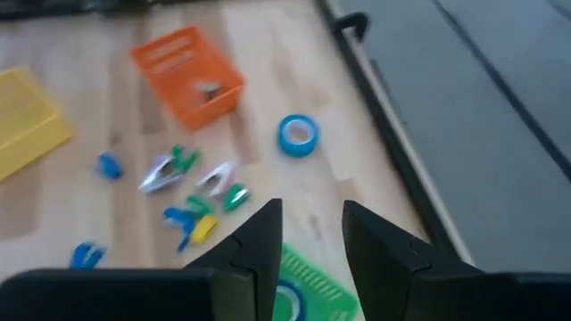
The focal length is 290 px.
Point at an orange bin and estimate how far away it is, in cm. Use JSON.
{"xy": [181, 62], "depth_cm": 48.9}
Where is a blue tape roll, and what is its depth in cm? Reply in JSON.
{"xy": [300, 123], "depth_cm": 43.5}
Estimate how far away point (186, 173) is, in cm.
40.9
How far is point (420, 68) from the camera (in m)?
1.75
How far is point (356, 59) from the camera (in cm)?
51.5
